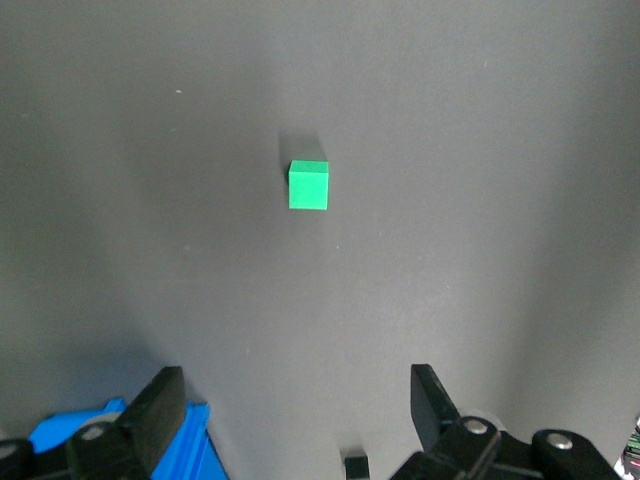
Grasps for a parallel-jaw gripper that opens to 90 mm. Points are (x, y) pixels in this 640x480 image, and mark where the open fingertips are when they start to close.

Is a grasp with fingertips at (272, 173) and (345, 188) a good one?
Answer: Yes

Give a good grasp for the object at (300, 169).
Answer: [[280, 180], [339, 181]]

